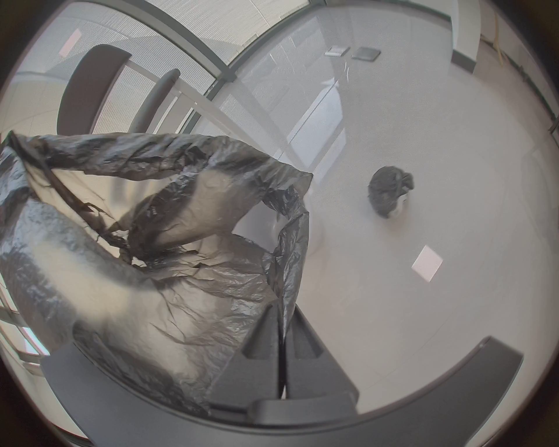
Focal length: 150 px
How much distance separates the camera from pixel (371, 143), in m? 0.406 meters
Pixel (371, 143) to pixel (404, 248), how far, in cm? 33.9 centimeters
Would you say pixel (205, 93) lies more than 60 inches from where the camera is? no
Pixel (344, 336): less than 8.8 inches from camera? no
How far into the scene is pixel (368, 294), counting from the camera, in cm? 37.1 centimeters
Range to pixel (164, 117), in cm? 24.4 centimeters
